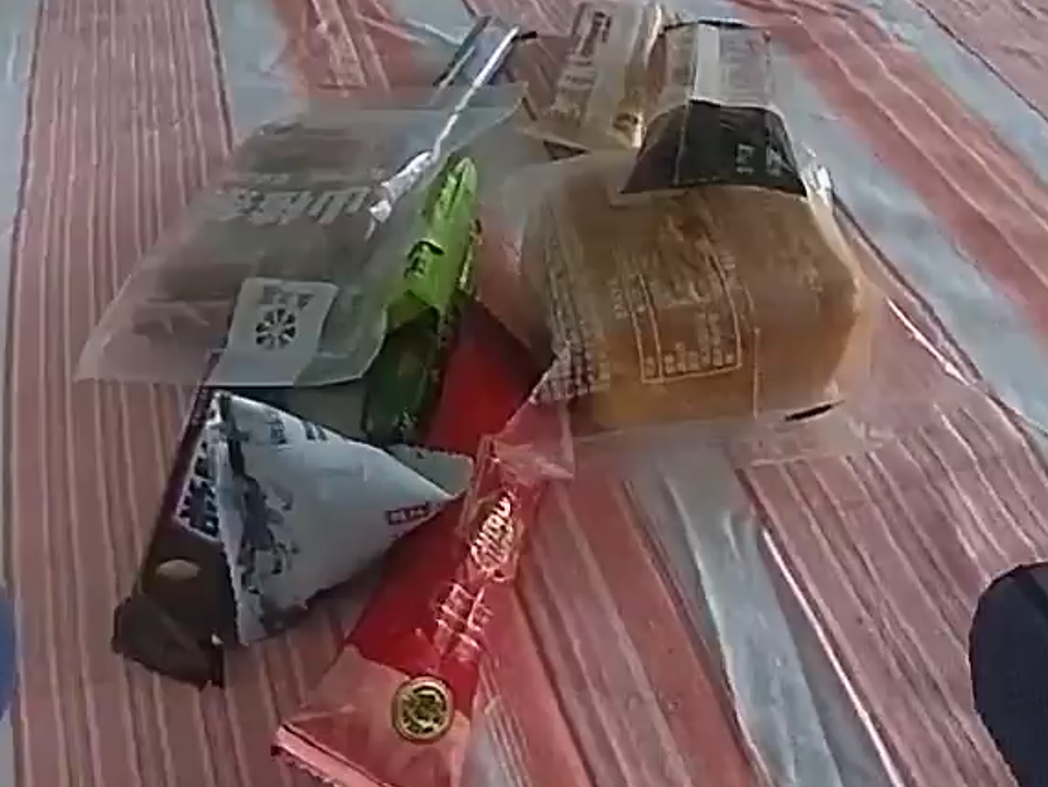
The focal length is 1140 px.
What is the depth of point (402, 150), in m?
0.344
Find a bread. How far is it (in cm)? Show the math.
Pixel: (700, 303)
Edges: (539, 295), (866, 274)
Size in the image = sqrt((866 - 539)^2 + (295 - 274)^2) = 328 px
Physical size ≈ 7.9 cm
Depth = focal length * physical size / size in the image = 1140 * 7.9 / 328 = 27.5 cm
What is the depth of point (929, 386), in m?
0.301
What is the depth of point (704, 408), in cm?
25.3
